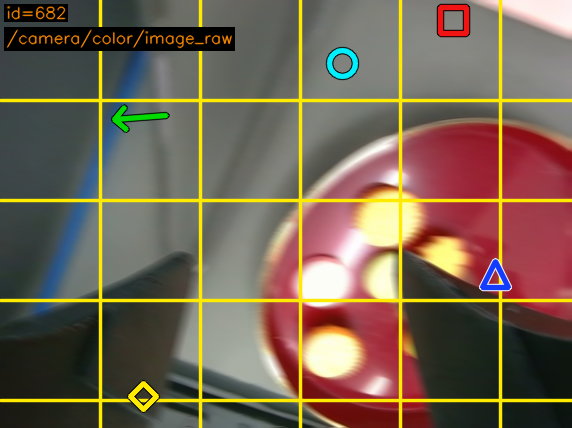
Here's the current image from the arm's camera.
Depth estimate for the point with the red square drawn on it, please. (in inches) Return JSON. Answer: {"value_in": 9.0}
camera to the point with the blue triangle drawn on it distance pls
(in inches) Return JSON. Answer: {"value_in": 11.8}
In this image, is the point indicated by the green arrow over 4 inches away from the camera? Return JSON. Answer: {"value": true}
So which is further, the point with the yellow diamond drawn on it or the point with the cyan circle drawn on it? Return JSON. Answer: {"value": "point with the cyan circle drawn on it"}
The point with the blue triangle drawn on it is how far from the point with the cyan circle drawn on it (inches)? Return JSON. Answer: {"value_in": 8.6}
